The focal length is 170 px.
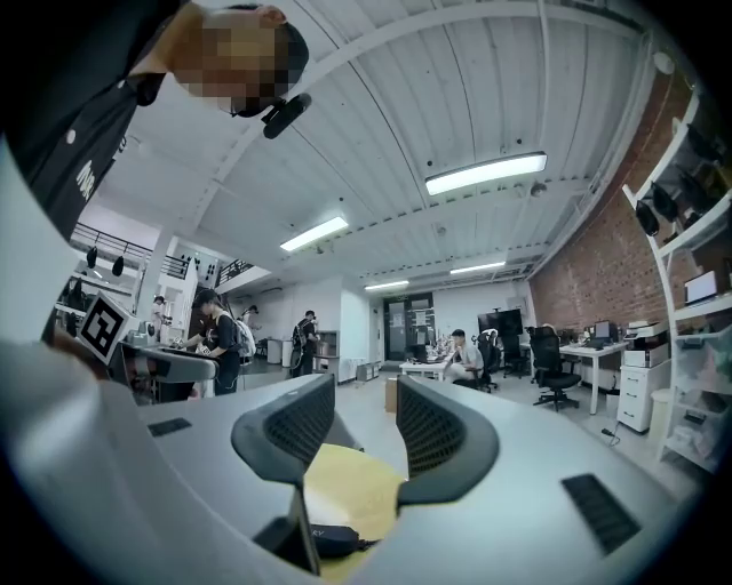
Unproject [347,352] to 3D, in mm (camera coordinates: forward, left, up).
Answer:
(4243, 417, -1626)

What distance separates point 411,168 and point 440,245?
203.6 centimetres

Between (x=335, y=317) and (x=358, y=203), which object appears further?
(x=335, y=317)

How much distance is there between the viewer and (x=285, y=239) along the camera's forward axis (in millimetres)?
3166

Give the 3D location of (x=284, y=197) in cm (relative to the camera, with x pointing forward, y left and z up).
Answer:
(211.7, 110.6, 129.1)

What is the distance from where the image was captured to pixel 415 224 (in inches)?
98.41

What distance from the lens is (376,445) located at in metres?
1.52

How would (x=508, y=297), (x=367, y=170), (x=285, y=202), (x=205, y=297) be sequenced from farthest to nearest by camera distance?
(x=508, y=297), (x=285, y=202), (x=367, y=170), (x=205, y=297)

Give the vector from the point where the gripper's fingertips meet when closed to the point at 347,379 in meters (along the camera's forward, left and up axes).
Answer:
(4.019, 0.412, -2.293)

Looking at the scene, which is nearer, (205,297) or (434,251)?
(205,297)

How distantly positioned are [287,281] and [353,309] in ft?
7.80

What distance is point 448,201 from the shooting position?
2.20 m

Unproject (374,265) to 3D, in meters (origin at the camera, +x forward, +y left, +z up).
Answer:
(4.450, -0.291, 0.616)

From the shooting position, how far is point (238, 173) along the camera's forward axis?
1609 mm

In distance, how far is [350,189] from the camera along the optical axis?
6.763ft

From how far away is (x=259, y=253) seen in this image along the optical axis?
11.990ft

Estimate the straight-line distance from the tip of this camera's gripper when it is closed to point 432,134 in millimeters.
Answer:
2101

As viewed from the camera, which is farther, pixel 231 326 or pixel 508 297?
pixel 508 297

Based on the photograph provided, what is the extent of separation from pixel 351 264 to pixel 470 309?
3756 millimetres

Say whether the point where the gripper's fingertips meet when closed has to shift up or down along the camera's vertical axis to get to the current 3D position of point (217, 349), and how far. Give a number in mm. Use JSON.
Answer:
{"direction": "down", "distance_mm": 551}

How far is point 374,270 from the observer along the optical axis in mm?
4728

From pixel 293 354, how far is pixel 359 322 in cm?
207.2

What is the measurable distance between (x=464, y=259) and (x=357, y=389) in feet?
13.32

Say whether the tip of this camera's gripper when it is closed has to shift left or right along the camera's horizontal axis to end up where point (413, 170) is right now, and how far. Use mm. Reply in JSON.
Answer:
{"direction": "right", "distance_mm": 598}

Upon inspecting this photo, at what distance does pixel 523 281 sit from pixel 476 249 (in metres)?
2.55

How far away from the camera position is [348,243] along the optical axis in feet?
10.12

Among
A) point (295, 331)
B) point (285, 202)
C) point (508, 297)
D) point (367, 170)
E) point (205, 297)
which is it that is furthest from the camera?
point (508, 297)
